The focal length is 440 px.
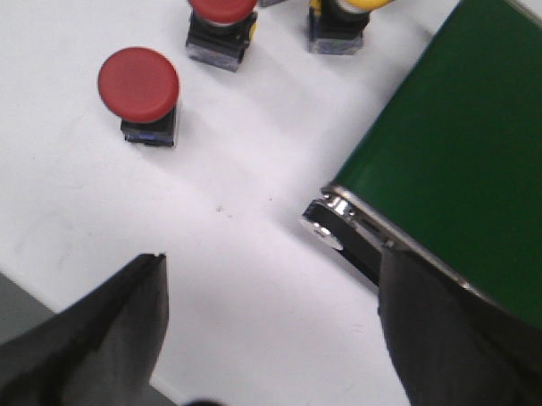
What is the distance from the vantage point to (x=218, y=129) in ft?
0.951

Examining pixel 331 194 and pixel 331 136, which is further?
pixel 331 136

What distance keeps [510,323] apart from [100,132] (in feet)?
0.849

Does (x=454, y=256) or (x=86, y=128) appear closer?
(x=454, y=256)

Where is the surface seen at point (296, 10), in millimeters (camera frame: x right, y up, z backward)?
(18, 137, -307)

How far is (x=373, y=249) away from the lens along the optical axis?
0.229 meters

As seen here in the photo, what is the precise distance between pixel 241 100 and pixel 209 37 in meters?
0.050

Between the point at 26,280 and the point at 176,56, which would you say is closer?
the point at 26,280

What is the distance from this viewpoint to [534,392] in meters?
0.063

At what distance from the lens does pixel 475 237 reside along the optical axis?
0.234 metres

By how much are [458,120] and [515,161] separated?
3.9 cm

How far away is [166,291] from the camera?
12.2 cm

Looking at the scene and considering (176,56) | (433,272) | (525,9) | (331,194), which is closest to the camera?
(433,272)

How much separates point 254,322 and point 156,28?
20.4 cm

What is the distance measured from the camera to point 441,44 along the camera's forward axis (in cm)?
24.6

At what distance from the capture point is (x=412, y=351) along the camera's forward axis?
10.5 cm

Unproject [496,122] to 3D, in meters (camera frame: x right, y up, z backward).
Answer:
(0.125, 0.045, -0.242)

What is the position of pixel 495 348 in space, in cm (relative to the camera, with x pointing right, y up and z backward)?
(3.7, -2.4, -7.3)

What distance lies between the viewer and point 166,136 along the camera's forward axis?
10.02 inches

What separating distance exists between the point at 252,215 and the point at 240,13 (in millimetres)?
124

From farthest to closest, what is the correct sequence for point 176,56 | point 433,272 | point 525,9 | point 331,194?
1. point 176,56
2. point 525,9
3. point 331,194
4. point 433,272

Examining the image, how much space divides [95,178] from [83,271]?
2.27 inches

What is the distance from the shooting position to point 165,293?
0.394 ft
